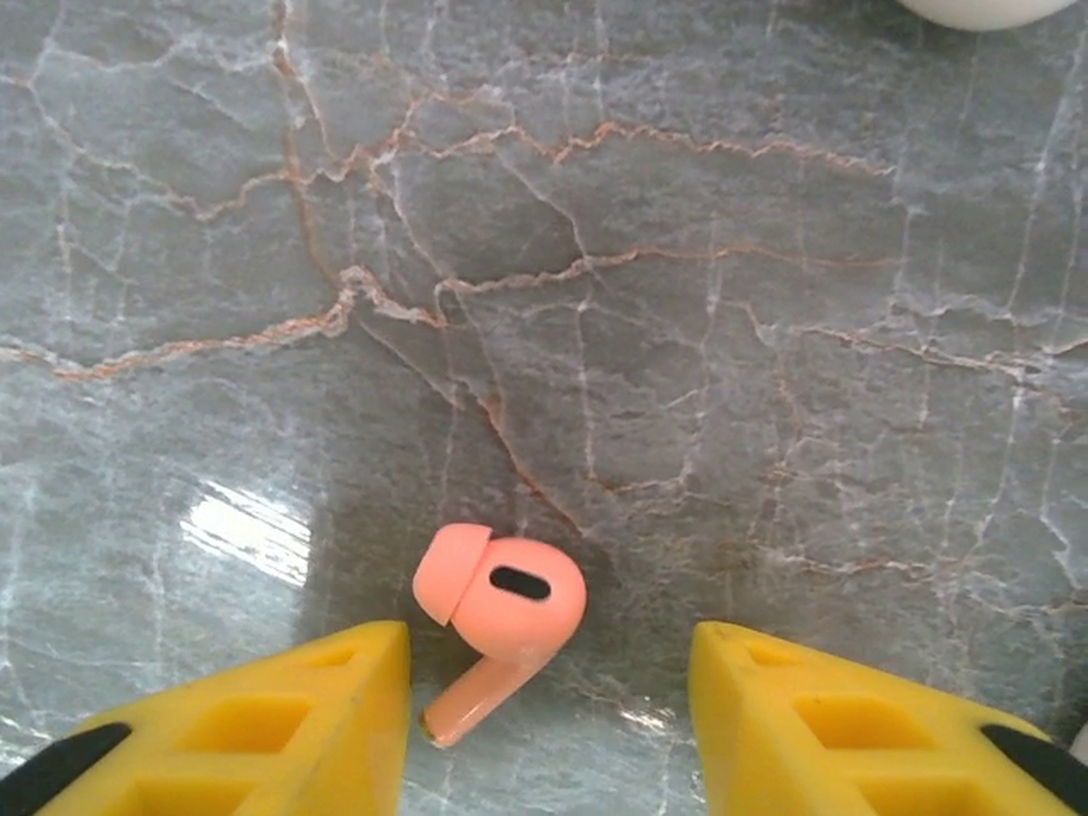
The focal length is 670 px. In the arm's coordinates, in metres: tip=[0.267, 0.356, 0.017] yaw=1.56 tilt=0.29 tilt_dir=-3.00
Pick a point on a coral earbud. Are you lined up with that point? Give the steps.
Coral earbud: at (512, 594)
Where the gripper would land: (553, 652)
Offset right in the image: about -0.004 m
Offset up in the image: about 0.013 m
Image right, in the arm's axes = (cos(yaw), sin(yaw)) = (cos(1.56), sin(1.56)) = (0.011, 1.000)
Image up, in the arm's axes = (-sin(yaw), cos(yaw)) = (-1.000, 0.011)
Move = offset right * image right + offset up * image up = -0.004 * (0.011, 1.000) + 0.013 * (-1.000, 0.011) = (-0.013, -0.004) m
New position = tip + move = (0.267, 0.356) + (-0.013, -0.004) = (0.254, 0.352) m
Length of the move = sqrt((-0.013)^2 + (-0.004)^2) = 0.014 m
Lined up (within 0.02 m)? 0.014 < 0.02, so yes
